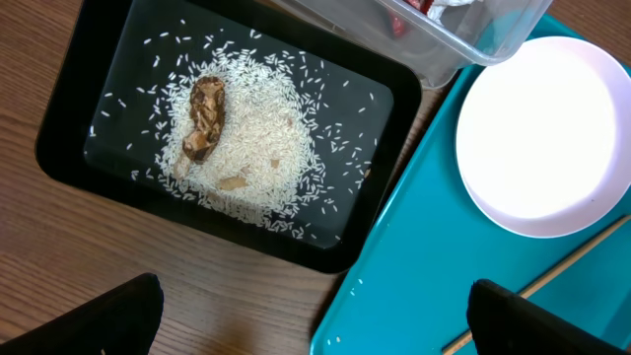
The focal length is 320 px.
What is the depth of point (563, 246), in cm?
33.0
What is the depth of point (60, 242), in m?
0.291
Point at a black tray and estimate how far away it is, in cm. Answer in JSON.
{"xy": [108, 62], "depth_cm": 27.3}
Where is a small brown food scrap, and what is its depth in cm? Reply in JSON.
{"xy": [235, 182], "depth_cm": 29.2}
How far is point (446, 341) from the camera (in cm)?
33.1
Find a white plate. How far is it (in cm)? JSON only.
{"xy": [544, 133], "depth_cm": 31.1}
